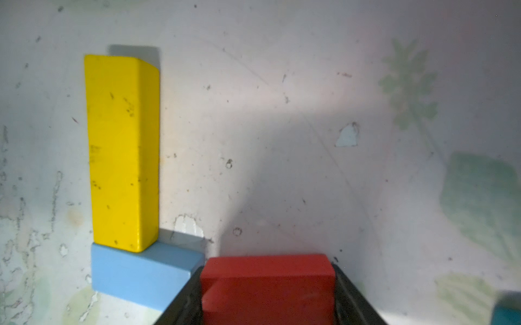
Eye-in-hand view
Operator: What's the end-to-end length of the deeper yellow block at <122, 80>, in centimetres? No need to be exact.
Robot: 9 centimetres
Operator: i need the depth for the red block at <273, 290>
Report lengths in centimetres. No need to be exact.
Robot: 8 centimetres
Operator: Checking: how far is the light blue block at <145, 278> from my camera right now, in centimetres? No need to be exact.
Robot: 10 centimetres
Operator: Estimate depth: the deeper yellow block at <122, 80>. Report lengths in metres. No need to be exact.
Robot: 0.08 metres
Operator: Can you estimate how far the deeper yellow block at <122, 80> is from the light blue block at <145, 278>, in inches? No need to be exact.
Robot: 4 inches
